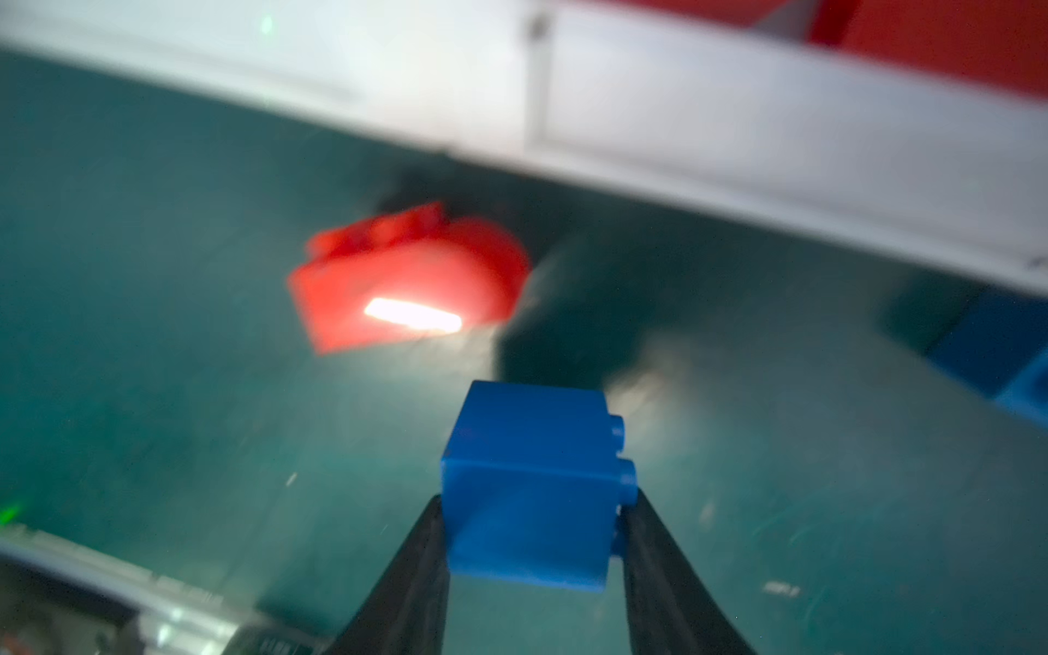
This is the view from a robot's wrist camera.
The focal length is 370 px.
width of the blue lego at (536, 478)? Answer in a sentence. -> My estimate is 4.2 cm.
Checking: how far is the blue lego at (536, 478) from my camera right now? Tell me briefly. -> Roughly 7.8 cm.
